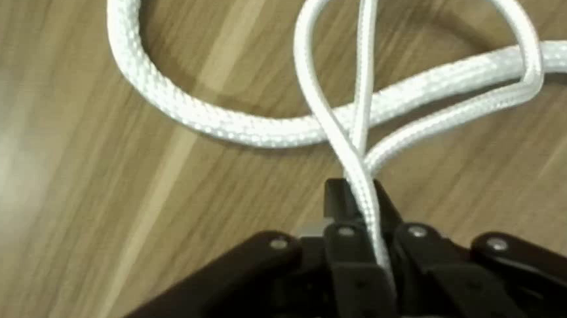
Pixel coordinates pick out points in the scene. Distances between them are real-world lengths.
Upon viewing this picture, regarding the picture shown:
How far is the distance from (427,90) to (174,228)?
0.14 meters

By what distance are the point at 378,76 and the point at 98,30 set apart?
131 millimetres

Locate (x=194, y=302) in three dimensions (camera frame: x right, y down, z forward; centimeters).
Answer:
(-1.8, 2.9, 9.8)

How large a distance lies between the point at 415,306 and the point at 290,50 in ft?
0.44

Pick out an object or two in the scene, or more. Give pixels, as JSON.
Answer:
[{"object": "string", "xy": [364, 65]}]

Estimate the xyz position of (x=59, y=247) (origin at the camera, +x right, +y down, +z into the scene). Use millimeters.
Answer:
(-119, 47, 254)

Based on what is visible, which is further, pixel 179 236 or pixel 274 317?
pixel 179 236

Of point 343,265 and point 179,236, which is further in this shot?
point 179,236

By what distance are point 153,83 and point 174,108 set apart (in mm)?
15

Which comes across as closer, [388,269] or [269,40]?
[388,269]

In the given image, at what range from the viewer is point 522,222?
0.809ft

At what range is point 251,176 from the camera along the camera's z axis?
0.24 m

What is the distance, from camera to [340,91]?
226 mm

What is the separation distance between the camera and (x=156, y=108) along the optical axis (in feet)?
0.75

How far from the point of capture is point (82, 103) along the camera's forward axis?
0.23m

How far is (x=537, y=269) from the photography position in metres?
0.11

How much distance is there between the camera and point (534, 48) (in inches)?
7.47

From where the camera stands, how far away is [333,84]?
22.5cm
